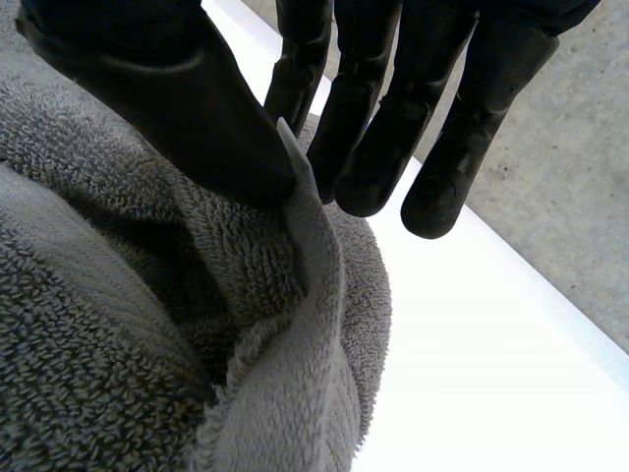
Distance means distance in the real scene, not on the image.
The vector from the spot at pixel (561,128) to the spot at pixel (545,444) has a length of 16.5 inches.
The distance of the spot at pixel (626,287) from the spot at pixel (489,191) is about 8.6 inches.
From the lens, the spot at pixel (482,303) is about 15.1 inches away.
The depth of the spot at pixel (518,351) is 14.1 inches.
The estimated depth of the spot at pixel (480,325) from the camera is 13.9 inches.
The segment joining the spot at pixel (518,351) and the spot at pixel (482,303) has a length of 2.1 inches.
From the lens, the spot at pixel (545,444) is about 11.4 inches away.
